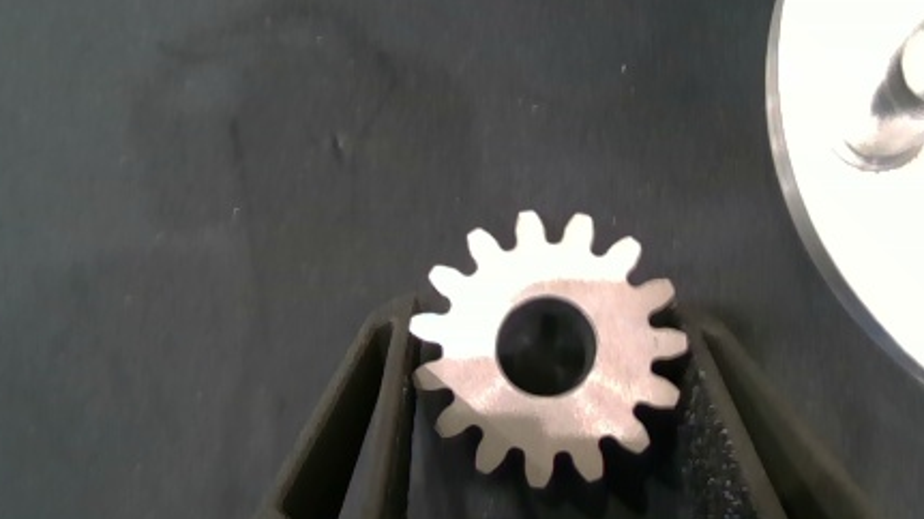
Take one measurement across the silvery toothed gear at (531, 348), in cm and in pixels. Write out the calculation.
Real size: about 3.9 cm
Endpoints: (443, 356), (684, 335)
Apparent size = sqrt((684 - 443)^2 + (356 - 335)^2) = 242 px
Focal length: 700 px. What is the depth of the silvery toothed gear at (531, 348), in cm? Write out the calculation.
Distance from the camera = focal length * real size / apparent size = 700 * 3.9 / 242 = 11.3 cm
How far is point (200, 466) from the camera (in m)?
0.134
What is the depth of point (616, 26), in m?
0.133
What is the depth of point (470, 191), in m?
0.133
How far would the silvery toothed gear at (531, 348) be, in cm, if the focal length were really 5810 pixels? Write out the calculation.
Distance from the camera = focal length * real size / apparent size = 5810 * 3.9 / 242 = 93.6 cm
